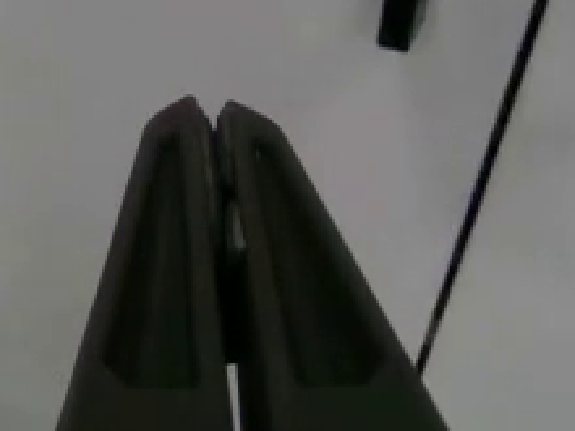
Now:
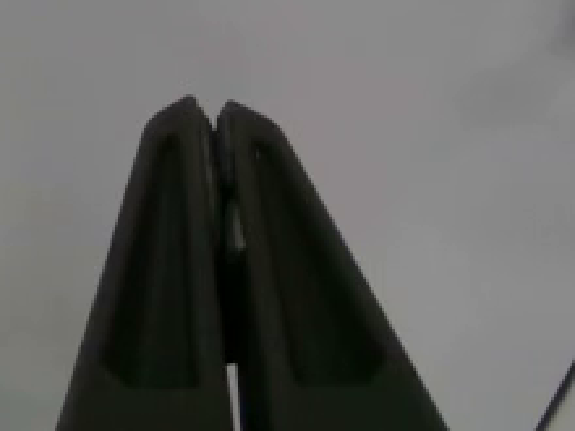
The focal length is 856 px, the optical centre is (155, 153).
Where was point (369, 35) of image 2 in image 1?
[192, 20]
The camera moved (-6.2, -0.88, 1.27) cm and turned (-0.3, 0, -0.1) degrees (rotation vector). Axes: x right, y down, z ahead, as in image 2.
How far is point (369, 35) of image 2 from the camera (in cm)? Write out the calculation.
Same point in image 1: (192, 20)
Lens distortion: small
Without the rotation = (192, 20) rotated by (0.3, 0, 0.1) degrees = (192, 15)
Disparity in x = 192 − 369 = -177 px
Pixels from centre = 192 − 155 = 37 px
Depth = (focal length × move right − pixels from centre × move ahead) ÷ disparity = (856 × (-6.2) − 37 × 1.27) ÷ (-177) = (-5307.2 − 46.99) ÷ (-177) = -5354.19 ÷ (-177) = 30.2 cm
